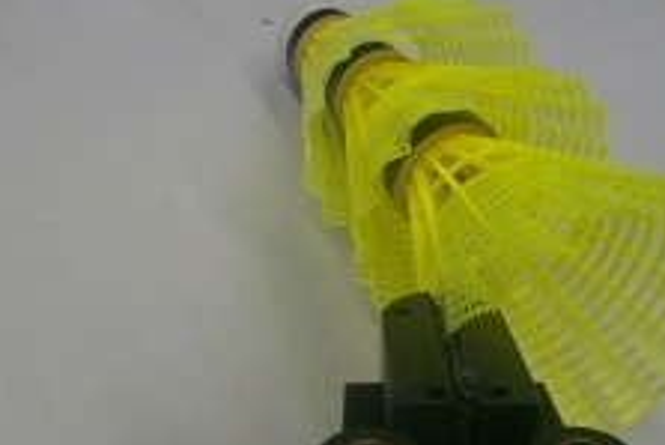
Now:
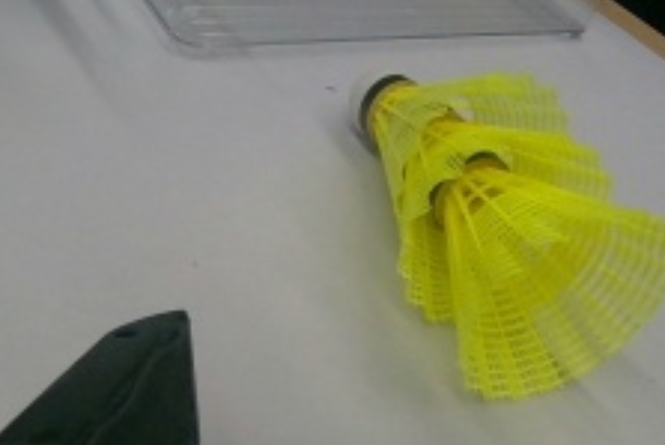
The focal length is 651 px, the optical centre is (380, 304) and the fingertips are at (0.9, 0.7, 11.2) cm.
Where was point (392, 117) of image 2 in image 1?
[315, 64]
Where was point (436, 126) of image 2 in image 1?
[372, 74]
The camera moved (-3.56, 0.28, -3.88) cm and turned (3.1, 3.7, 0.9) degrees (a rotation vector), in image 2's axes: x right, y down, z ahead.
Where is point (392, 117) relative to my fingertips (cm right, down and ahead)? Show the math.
Match in image 1: (315, 64)
Lens distortion: small
With the camera's turn undone = (315, 64) rotated by (-3.1, -3.7, -0.9) degrees = (270, 103)
Parallax in x = 270 - 392 = -122 px
Pixels from centre = 270 - 380 = -110 px
Depth = (focal length × move right - pixels from centre × move ahead) / parallax = (651 × (-3.56) - (-110) × (-3.88)) / (-122) = (-2317.56 - 426.8) / (-122) = -2744.36 / (-122) = 22.5 cm
Right of the camera = (x - centre x) × depth / focal length = (392 - 380) × 22.5 / 651 = 0.4 cm
Down from the camera = (y - centre y) × depth / focal length = (117 - 304) × 22.5 / 651 = -6.5 cm
From the fingertips = (right, down, depth) - fingertips = (0.4, -6.5, 22.5) - (0.9, 0.7, 11.2) = (-0.5, -7.2, 11.3) cm
Would closing now pinch that exact spot? no
